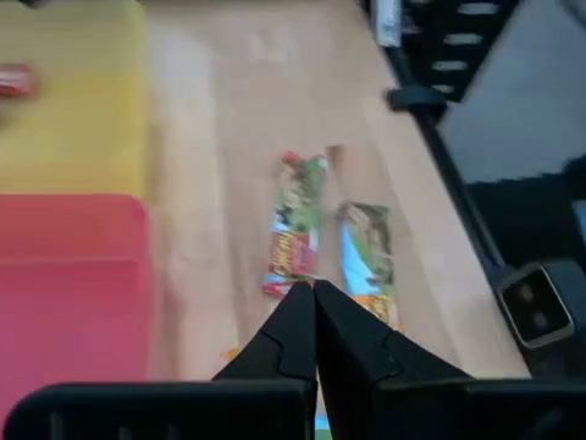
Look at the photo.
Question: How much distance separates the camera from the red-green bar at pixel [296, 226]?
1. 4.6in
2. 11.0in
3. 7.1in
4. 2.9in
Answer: 2

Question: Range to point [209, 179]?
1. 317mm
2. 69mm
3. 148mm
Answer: 1

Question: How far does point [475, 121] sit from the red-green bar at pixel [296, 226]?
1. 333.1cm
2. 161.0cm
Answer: 2

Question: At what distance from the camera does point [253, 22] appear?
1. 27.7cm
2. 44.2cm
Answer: 2

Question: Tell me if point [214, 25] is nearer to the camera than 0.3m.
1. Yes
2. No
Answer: 2

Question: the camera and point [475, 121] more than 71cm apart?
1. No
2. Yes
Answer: 2

